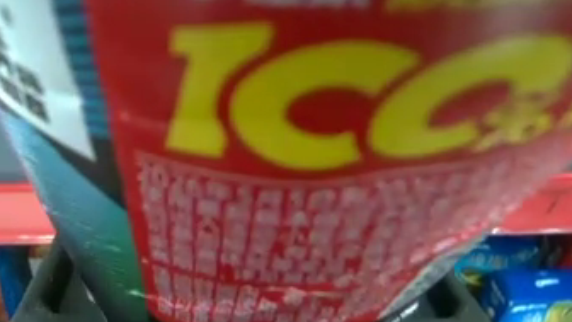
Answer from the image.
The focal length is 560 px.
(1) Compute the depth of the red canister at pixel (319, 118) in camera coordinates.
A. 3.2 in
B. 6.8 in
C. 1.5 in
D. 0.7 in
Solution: C
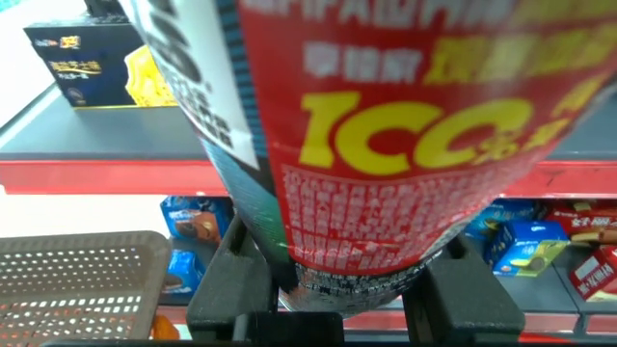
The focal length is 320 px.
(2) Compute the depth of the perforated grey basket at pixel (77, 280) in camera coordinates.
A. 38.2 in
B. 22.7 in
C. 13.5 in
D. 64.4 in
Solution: C
